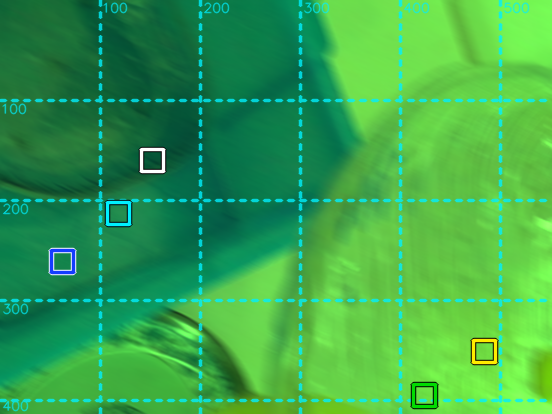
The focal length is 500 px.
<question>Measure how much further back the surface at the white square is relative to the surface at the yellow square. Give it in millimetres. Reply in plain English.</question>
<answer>Estimated 105 millimetres.</answer>
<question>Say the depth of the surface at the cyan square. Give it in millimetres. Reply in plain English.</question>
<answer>Approximately 252 millimetres.</answer>
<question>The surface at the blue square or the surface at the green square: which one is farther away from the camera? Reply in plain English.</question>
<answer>The surface at the blue square is more distant.</answer>
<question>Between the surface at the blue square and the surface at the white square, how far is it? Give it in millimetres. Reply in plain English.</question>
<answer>Approximately 68 millimetres.</answer>
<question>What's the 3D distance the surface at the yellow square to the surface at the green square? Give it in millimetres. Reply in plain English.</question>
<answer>I get 30 millimetres.</answer>
